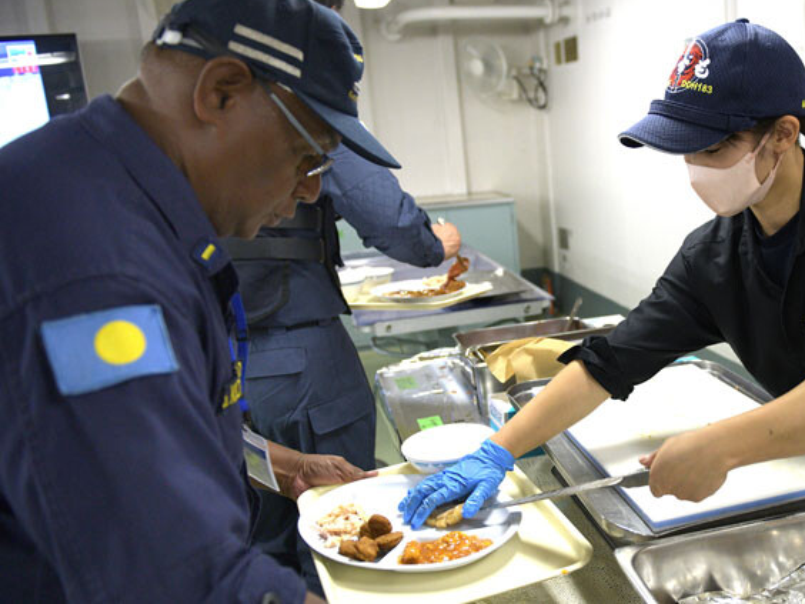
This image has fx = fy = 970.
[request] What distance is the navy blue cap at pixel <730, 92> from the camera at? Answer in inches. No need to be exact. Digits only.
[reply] 47
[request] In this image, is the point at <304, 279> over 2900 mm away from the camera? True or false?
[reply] false
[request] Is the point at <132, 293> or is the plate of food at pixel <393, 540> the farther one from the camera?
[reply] plate of food at pixel <393, 540>
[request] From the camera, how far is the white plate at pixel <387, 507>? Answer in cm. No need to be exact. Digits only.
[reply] 125
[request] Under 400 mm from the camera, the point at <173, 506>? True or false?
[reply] false
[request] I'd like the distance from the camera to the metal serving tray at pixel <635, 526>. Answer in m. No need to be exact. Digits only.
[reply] 1.12
